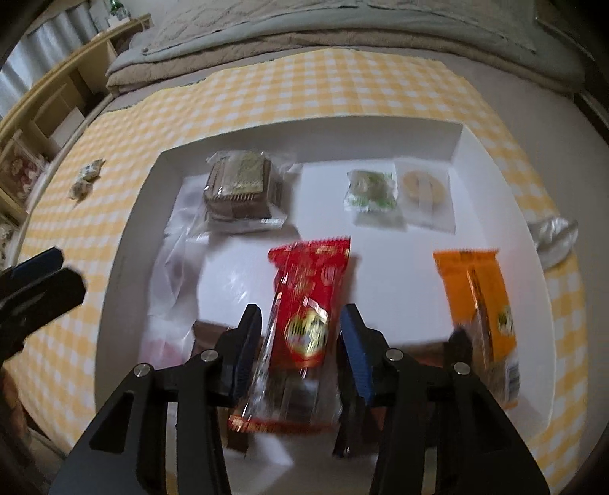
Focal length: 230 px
closer one? the spot at pixel (x=240, y=183) / the orange packet at pixel (x=480, y=297)
Answer:
I'd say the orange packet.
Are the camera and the white box at pixel (x=381, y=131) more than 87 mm apart? Write 1 for yes and 0 for no.
Answer:
1
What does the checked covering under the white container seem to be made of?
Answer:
It seems to be made of woven fabric.
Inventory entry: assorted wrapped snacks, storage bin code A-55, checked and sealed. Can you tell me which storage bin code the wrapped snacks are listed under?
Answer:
Bin code A-55
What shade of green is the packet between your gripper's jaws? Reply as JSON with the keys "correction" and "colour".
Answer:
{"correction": "The packet between the jaws is not green.", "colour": "red"}
What depth would a depth sensor at the camera report for the red snack packet at pixel (x=308, y=305) (millimeters)?
Answer:
Its depth is about 131 mm.
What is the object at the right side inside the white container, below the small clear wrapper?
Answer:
An orange and clear snack packet
I need to know which of pixel (x=494, y=315) and pixel (x=404, y=181) is farther from the camera.
Answer:
Pixel (x=404, y=181) is more distant.
